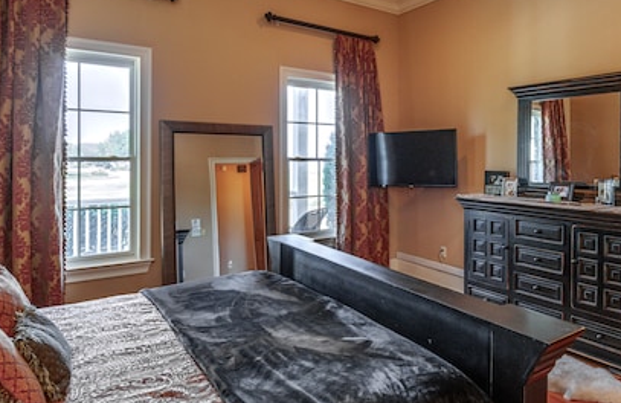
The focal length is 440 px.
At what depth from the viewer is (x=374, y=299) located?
2.07m

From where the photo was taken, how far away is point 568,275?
299 centimetres

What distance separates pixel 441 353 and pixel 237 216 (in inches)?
109

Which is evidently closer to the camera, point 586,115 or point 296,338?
point 296,338

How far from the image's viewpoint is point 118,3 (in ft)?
11.8

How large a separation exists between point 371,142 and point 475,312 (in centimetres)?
337

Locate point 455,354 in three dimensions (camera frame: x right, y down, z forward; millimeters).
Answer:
(547, 568, 1605)

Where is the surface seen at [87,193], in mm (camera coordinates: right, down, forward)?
(-1717, -81, 3693)

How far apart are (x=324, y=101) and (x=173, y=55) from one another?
157 cm

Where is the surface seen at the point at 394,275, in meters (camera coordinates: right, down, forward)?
(0.41, 0.35, 2.06)

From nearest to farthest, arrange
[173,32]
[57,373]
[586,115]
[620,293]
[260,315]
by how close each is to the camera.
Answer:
[57,373] < [260,315] < [620,293] < [586,115] < [173,32]

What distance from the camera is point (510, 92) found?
149 inches

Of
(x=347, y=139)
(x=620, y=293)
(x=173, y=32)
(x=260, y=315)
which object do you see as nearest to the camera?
(x=260, y=315)

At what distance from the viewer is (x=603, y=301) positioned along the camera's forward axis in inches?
110

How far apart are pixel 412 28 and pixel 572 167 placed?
2.52m

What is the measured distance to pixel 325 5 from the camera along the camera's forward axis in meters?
4.52

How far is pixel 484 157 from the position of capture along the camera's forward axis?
4.12 m

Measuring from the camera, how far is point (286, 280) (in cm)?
264

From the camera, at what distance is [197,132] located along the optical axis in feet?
13.0

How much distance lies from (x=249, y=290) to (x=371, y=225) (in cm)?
258

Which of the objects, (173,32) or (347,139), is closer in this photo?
(173,32)

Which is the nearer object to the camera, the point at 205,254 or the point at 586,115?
the point at 586,115

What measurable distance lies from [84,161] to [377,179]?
2699 mm
